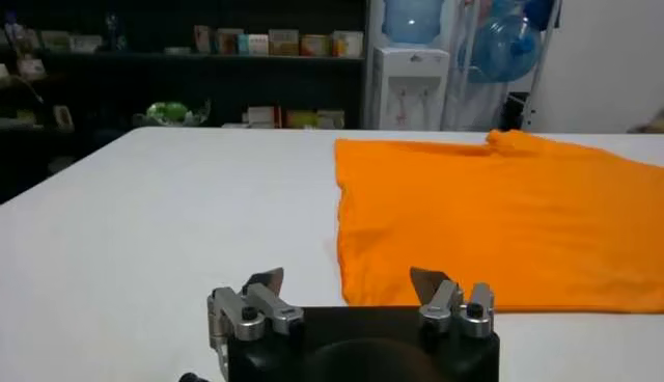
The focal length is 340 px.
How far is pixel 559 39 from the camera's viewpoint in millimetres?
1788

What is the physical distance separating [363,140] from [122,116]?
168.2 cm

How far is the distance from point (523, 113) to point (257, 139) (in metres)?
1.474

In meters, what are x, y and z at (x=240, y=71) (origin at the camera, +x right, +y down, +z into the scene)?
(-0.492, -0.670, 1.825)

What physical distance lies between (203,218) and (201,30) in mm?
1616

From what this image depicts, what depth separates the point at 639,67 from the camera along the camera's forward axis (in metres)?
1.863

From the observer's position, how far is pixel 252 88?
1.869m

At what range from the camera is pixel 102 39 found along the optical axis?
1666mm

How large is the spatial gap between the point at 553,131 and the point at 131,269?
231.4cm

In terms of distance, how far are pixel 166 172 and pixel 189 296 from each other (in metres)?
0.297

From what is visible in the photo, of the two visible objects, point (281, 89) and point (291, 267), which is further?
point (281, 89)

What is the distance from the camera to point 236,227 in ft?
1.343

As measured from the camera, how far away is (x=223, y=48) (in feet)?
5.644

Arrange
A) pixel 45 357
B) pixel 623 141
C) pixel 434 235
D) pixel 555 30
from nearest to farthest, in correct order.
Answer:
pixel 45 357 → pixel 434 235 → pixel 623 141 → pixel 555 30

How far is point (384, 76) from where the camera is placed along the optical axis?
4.933ft

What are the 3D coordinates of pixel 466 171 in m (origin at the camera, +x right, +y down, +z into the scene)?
(0.219, -0.040, 0.559)

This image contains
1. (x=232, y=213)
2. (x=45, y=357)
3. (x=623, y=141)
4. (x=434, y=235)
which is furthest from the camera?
(x=623, y=141)

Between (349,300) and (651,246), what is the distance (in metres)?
0.356

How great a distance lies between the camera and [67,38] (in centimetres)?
167.7

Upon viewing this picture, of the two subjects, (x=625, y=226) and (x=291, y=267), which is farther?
(x=625, y=226)

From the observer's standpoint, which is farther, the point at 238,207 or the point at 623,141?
the point at 623,141

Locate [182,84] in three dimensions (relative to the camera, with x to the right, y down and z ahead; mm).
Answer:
(-816, -608, 1851)

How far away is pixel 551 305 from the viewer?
0.995ft
